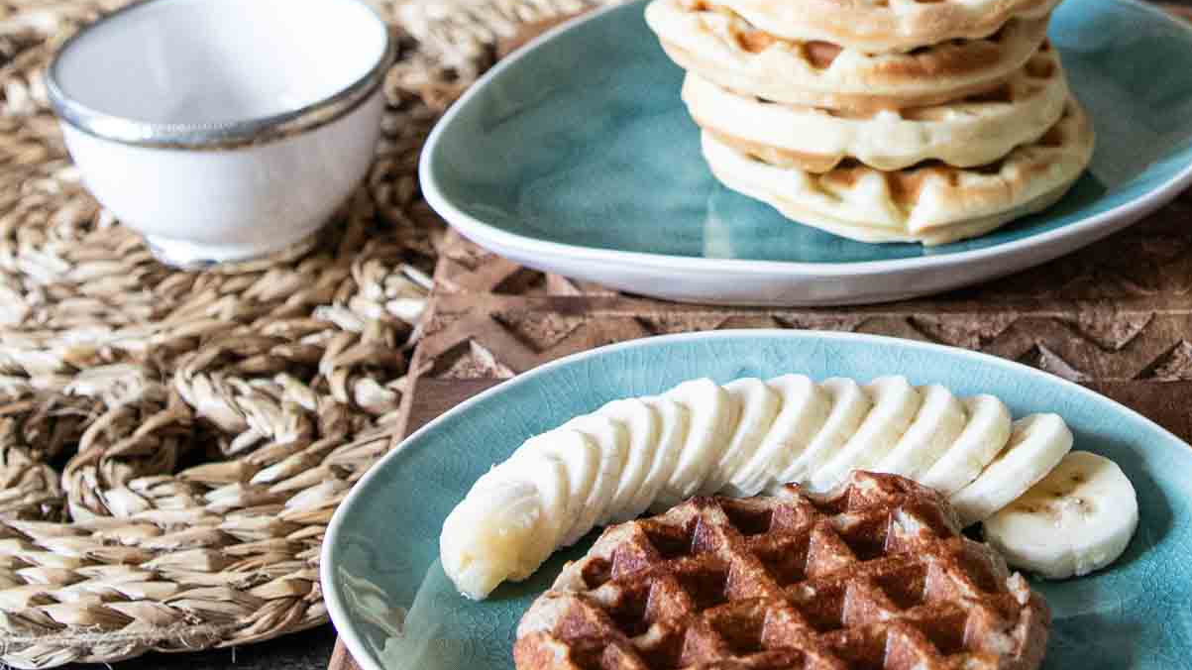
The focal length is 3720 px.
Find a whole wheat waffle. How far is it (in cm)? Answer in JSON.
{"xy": [785, 644], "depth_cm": 69.1}
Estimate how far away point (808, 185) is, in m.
0.848
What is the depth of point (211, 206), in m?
0.898
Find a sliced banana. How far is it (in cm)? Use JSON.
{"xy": [806, 452], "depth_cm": 75.0}
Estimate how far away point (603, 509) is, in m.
0.736
